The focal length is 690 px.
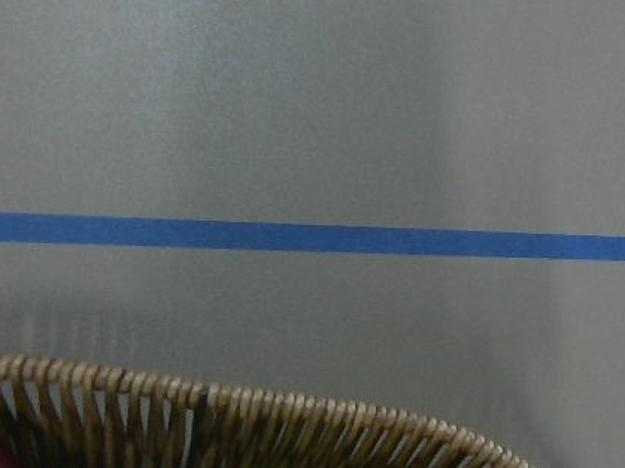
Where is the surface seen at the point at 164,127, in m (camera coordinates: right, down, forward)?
(-0.052, -0.038, 0.253)

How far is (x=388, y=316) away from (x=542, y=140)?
0.094 meters

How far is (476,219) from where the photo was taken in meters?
0.259

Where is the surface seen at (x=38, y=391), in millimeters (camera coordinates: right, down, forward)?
(-77, 45, 199)

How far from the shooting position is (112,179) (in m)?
0.248

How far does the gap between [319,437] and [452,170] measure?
0.115m

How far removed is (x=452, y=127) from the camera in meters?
0.265

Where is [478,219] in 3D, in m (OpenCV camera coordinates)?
(0.063, -0.005, 0.259)

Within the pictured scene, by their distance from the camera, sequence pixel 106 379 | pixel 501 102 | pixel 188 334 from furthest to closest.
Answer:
pixel 501 102 → pixel 188 334 → pixel 106 379

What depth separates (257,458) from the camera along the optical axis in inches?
8.28

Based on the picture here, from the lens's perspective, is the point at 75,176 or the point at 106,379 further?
the point at 75,176

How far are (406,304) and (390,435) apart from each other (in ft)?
0.188

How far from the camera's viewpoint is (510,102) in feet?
0.886

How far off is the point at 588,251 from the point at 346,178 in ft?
0.324

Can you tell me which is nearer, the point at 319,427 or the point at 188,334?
the point at 319,427

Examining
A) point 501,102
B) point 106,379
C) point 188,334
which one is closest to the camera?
point 106,379

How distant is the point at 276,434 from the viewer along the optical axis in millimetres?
206

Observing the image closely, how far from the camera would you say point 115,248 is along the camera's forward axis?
24.3 centimetres

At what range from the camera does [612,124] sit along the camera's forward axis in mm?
273

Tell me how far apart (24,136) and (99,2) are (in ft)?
0.184

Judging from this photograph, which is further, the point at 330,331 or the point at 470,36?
the point at 470,36

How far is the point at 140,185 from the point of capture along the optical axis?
24.8cm

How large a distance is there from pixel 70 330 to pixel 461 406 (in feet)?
0.452
